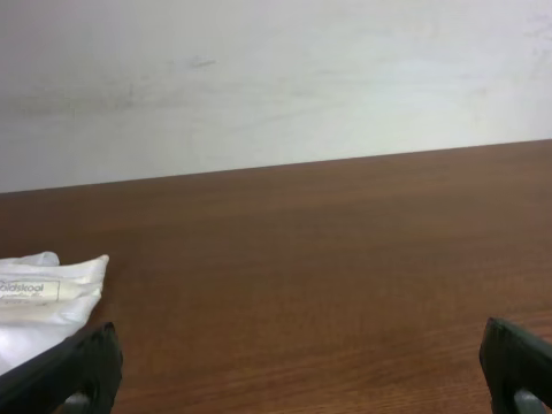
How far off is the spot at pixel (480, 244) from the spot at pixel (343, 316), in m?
0.192 meters
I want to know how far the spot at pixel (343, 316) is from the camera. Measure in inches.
12.9 inches
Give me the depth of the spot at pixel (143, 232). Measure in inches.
18.9 inches
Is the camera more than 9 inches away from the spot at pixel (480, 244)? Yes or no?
Yes
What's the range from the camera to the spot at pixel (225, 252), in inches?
16.9 inches
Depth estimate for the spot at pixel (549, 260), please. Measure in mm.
367 millimeters
